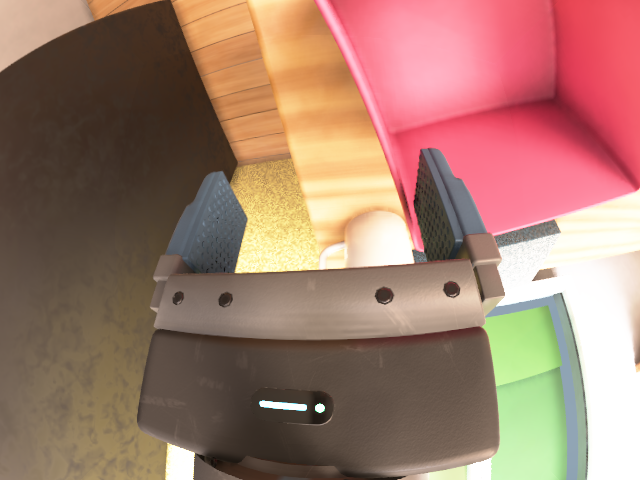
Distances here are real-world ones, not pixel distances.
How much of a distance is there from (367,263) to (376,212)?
7.4cm

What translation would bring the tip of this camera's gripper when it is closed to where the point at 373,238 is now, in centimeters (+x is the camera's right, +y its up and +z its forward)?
(6.1, -2.5, 17.1)

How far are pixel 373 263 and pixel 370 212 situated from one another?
0.075 metres

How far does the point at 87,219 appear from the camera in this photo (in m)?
0.377

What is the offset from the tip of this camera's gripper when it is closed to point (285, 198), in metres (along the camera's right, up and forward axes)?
(-0.127, 0.124, 0.809)

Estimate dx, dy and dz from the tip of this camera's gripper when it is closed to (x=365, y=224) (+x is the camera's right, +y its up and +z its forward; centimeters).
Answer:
(5.5, -0.8, 18.8)

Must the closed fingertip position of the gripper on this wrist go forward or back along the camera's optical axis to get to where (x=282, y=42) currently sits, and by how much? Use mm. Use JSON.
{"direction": "forward", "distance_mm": 38}

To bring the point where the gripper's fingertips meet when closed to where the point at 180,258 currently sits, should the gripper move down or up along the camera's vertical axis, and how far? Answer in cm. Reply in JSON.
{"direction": "down", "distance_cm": 3.4}

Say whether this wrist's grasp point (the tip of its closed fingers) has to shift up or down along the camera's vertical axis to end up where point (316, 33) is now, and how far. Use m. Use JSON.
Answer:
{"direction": "up", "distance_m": 0.136}

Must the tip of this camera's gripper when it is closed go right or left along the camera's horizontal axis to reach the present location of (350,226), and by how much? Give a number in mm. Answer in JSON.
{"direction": "right", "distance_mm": 38}

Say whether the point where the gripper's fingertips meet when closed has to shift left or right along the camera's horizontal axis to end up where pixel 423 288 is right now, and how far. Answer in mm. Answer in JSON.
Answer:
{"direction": "right", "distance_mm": 25}

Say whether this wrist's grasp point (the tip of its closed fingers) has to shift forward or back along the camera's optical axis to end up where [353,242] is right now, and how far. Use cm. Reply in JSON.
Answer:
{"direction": "forward", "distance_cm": 18.7}

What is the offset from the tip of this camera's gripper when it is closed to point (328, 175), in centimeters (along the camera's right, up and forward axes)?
(0.8, 4.5, 15.7)

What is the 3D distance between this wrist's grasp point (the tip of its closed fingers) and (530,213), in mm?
134

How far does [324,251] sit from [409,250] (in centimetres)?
11.4

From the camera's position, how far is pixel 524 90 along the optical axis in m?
0.168

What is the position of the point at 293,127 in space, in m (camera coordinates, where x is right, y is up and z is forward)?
(-0.026, 0.109, 0.236)

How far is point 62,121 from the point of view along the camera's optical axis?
286mm

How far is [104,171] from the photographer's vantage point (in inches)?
16.46

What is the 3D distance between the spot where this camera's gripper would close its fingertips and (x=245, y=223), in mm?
51
